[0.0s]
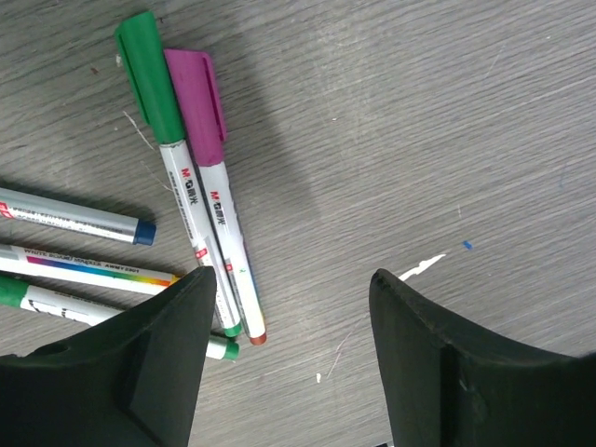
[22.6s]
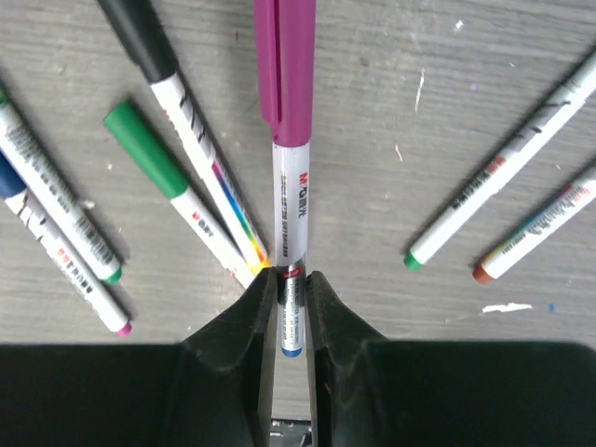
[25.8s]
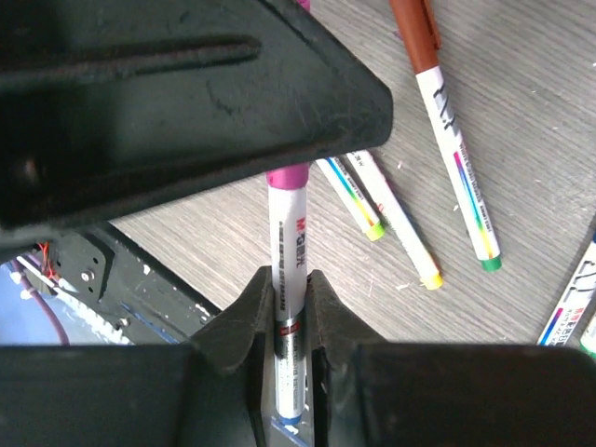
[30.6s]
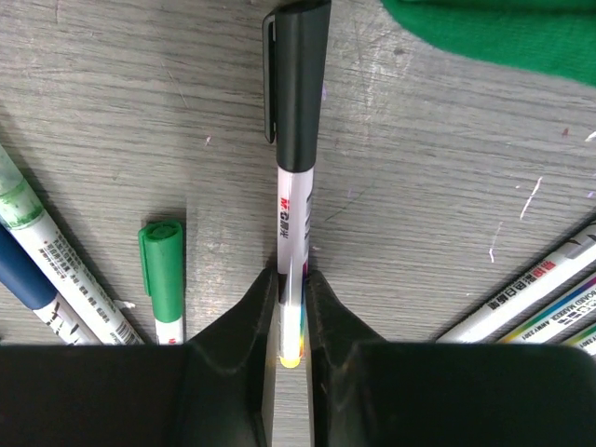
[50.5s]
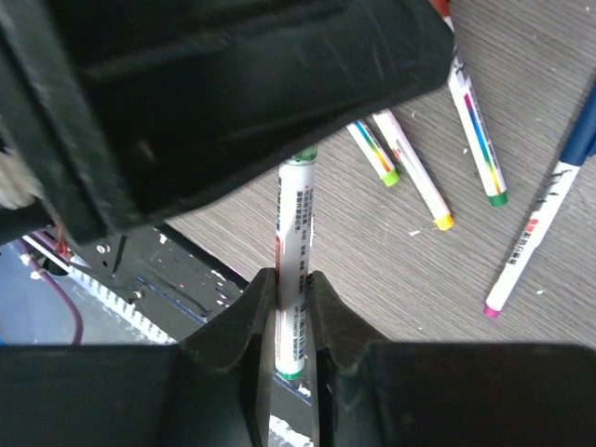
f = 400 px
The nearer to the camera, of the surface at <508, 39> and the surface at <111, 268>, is the surface at <508, 39>.
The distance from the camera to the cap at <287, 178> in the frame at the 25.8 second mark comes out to eleven centimetres.
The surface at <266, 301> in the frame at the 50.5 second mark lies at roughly eleven centimetres from the camera.
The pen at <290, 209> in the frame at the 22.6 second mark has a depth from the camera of twelve centimetres.
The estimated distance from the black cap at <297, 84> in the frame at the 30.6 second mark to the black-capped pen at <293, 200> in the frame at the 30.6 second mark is three centimetres.
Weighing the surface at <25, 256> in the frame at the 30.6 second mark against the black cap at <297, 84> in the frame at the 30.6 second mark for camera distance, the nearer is the black cap at <297, 84> in the frame at the 30.6 second mark.
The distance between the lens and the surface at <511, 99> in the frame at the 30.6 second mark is eleven centimetres.
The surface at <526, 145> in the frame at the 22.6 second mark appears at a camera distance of sixteen centimetres.
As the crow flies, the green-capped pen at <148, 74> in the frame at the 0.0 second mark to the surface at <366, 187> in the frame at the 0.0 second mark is ten centimetres.
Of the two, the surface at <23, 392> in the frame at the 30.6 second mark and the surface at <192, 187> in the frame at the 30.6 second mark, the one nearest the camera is the surface at <23, 392> in the frame at the 30.6 second mark.
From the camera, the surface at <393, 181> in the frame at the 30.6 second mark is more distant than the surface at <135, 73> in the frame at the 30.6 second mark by three centimetres.
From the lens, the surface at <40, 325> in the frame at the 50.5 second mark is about forty-eight centimetres away.
